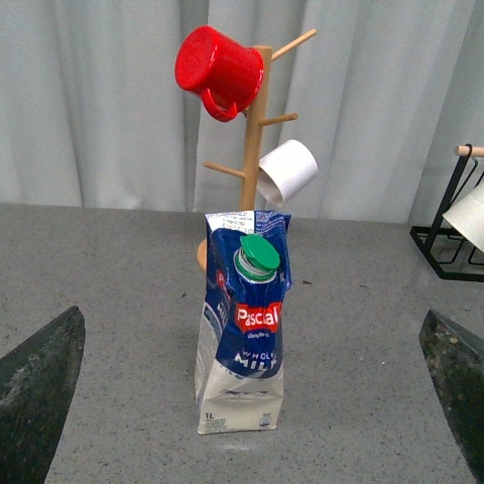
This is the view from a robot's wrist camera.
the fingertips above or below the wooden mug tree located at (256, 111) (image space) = below
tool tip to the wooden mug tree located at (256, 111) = 41.1 cm
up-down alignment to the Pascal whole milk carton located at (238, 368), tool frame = 15.7 cm down
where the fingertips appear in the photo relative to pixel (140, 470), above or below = above
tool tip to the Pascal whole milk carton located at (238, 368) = 20.5 cm
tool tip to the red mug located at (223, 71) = 35.7 cm
